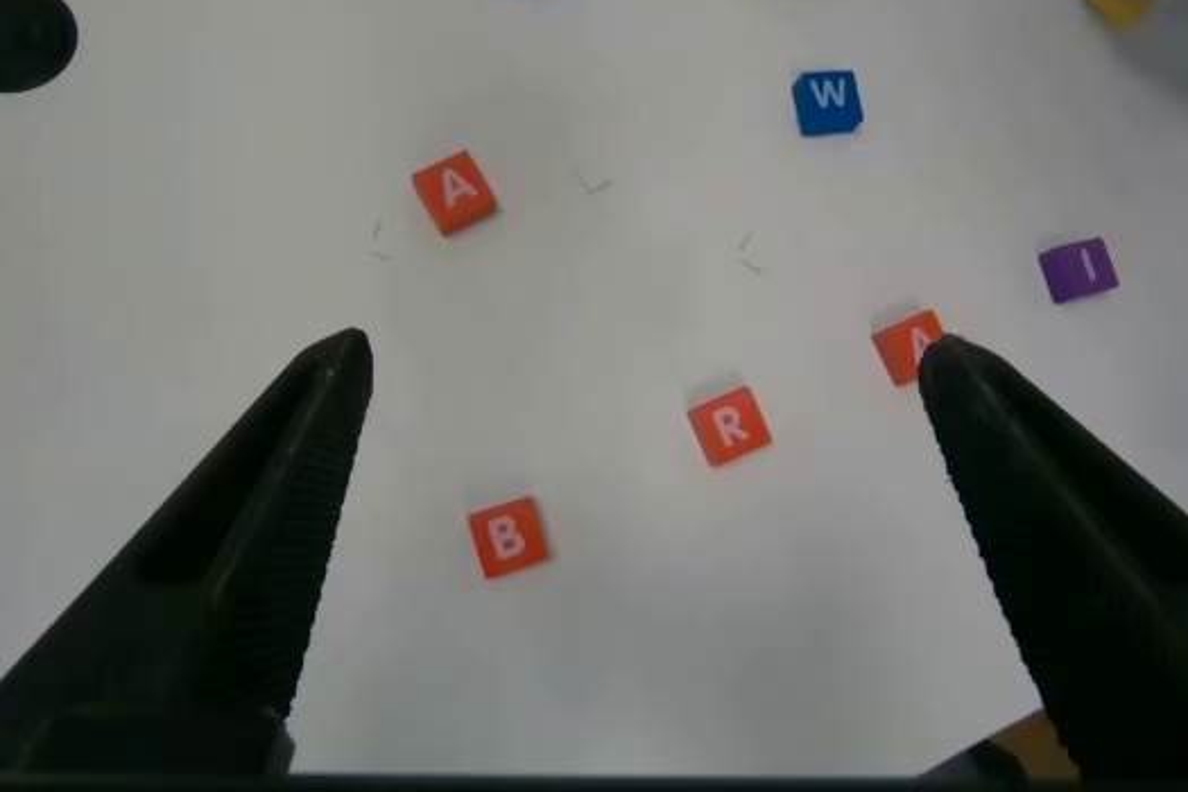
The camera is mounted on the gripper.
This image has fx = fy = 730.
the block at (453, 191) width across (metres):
0.030
